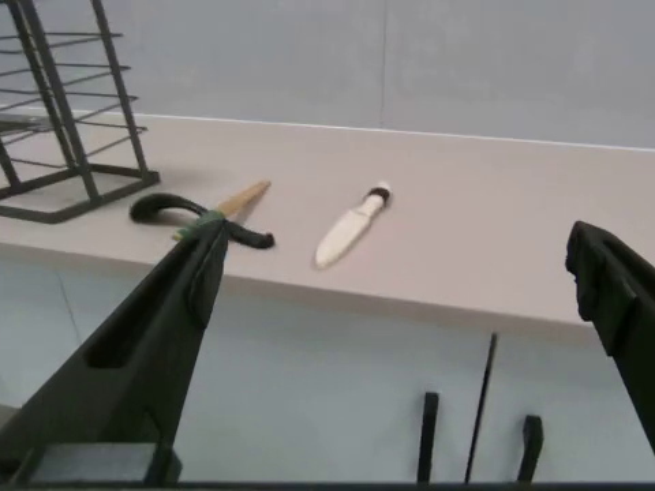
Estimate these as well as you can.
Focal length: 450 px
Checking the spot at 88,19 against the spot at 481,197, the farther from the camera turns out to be the spot at 88,19.
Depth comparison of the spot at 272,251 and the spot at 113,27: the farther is the spot at 113,27.
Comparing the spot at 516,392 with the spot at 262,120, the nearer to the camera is the spot at 516,392.
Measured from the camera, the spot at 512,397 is 35.1 cm away.
